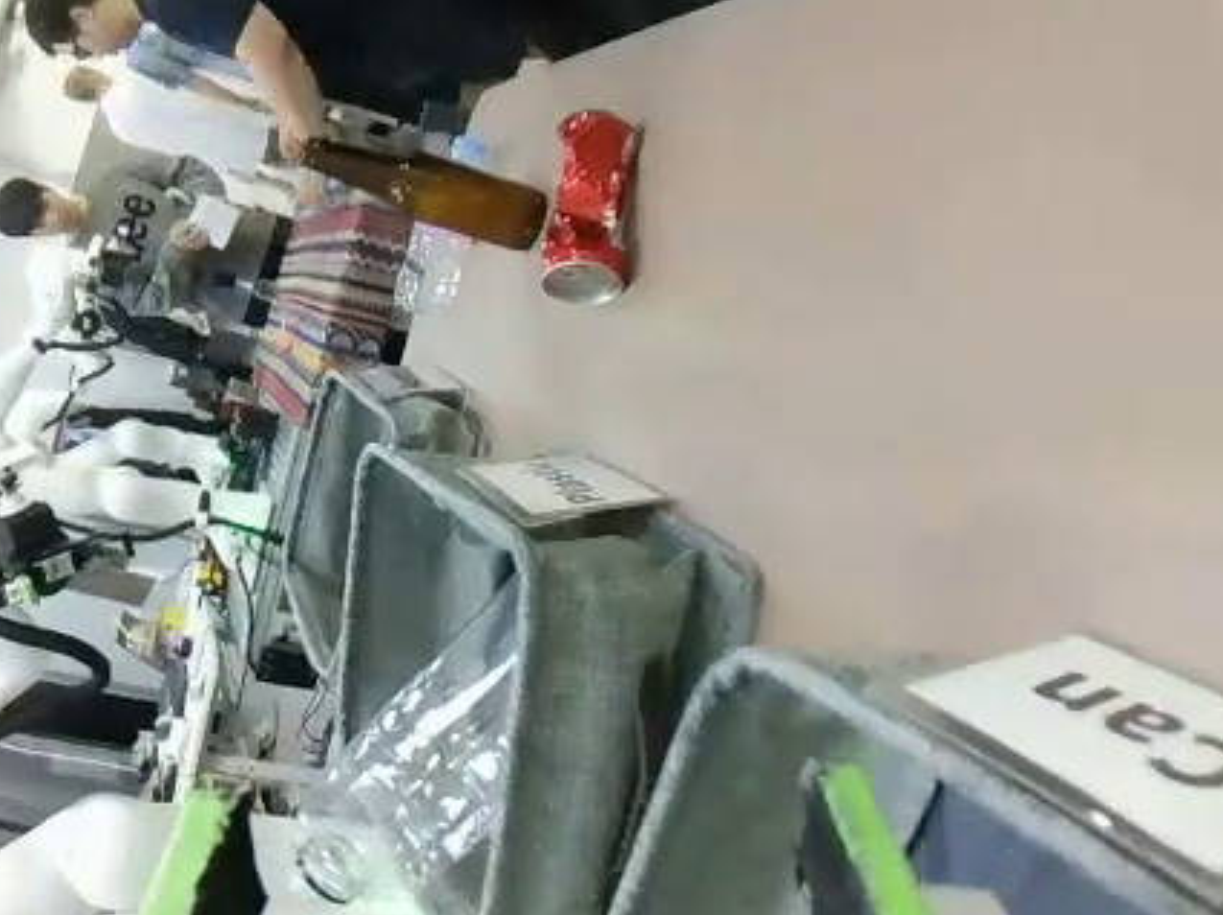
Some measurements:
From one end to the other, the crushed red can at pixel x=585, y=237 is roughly twelve centimetres.
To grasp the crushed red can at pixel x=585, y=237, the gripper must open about five centimetres.
